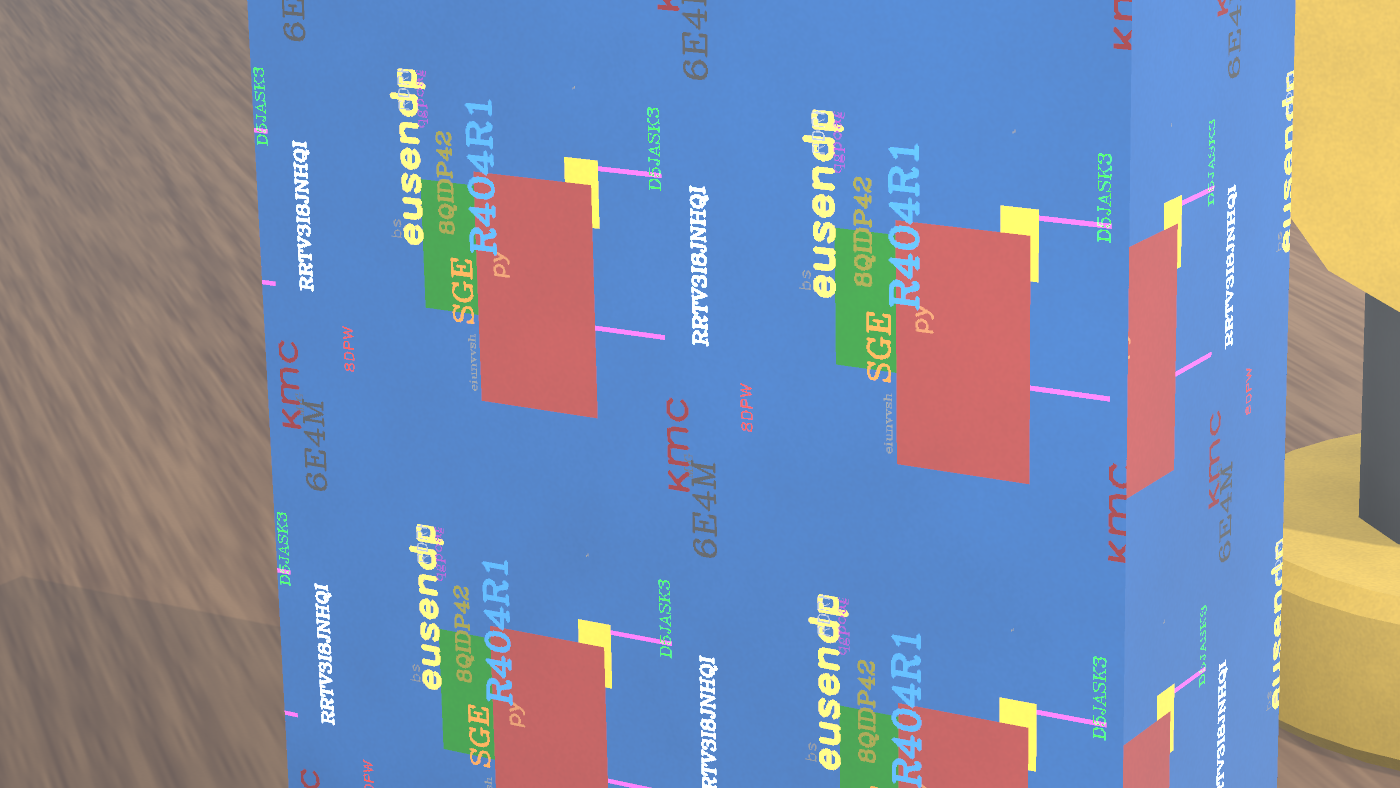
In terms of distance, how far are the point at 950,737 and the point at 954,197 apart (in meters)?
0.086

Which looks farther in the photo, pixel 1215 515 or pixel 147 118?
pixel 147 118

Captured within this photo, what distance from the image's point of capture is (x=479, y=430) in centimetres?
61.3

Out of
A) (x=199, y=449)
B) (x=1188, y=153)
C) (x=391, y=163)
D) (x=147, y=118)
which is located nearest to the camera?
(x=1188, y=153)

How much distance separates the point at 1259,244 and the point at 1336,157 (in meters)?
0.120

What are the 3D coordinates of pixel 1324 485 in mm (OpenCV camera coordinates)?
(130, 19, 778)

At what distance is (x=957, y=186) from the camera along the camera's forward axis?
1.821ft

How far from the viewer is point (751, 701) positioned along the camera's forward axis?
59.8 cm

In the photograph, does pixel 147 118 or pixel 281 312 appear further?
pixel 147 118

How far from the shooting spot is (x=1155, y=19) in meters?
0.541

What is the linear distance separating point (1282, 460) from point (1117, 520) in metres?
0.059

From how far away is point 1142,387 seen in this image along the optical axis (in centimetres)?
55.3

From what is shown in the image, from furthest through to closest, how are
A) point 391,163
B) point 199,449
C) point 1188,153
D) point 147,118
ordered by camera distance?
point 147,118, point 199,449, point 391,163, point 1188,153

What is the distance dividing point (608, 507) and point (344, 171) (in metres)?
0.071

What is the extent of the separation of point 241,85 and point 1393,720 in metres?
0.785

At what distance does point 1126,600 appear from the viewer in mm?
558

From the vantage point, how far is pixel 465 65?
59.7 cm

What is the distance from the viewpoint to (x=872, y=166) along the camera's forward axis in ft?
1.844

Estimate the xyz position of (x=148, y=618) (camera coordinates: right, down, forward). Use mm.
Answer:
(-121, 49, 818)

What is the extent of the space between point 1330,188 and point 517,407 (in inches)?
7.03

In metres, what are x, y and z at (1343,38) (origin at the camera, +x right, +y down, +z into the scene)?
(0.119, -0.066, 0.692)

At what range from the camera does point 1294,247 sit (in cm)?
112.9

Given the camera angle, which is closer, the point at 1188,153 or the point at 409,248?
the point at 1188,153
